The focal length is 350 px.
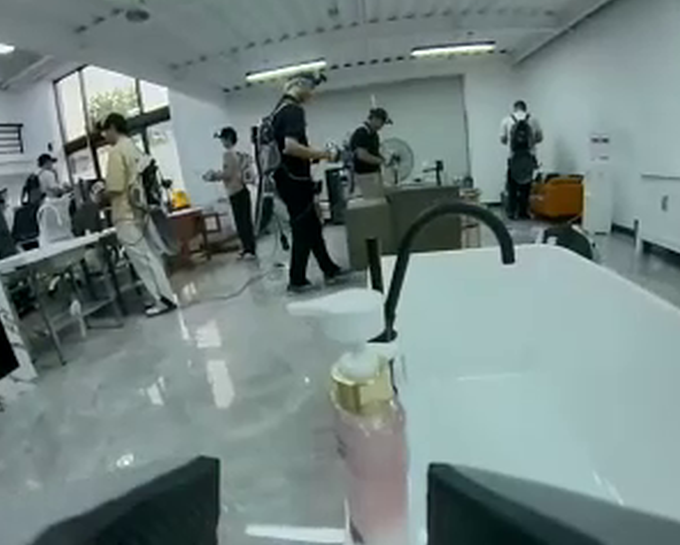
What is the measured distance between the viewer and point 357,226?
2460mm

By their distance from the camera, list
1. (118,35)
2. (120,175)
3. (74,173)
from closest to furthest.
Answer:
(120,175), (118,35), (74,173)

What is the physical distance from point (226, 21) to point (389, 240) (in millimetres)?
3341

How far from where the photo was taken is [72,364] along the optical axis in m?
2.01

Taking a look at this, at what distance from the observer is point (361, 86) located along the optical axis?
5.42 meters

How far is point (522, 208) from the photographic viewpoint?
4965 mm

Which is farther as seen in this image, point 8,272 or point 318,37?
point 318,37

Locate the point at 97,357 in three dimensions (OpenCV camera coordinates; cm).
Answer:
(-171.1, 58.8, 208.8)

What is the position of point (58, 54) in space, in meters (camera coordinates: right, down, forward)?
(-2.837, -2.300, 2.624)

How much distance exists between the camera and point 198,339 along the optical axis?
87.08 inches

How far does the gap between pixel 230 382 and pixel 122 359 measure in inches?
37.49

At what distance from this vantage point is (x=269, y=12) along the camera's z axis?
3.49 metres

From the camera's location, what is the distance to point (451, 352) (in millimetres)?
1335

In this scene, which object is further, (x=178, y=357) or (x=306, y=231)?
(x=306, y=231)

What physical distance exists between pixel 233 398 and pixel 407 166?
5082 mm

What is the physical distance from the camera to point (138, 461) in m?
1.14

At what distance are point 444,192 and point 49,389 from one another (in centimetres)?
290.5
